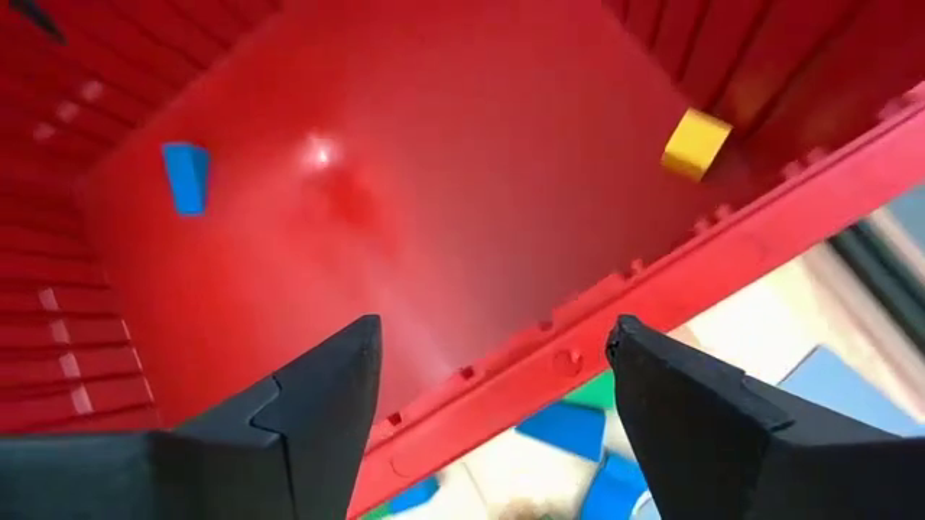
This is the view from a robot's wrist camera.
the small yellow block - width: 31 millimetres
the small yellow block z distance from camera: 308 millimetres
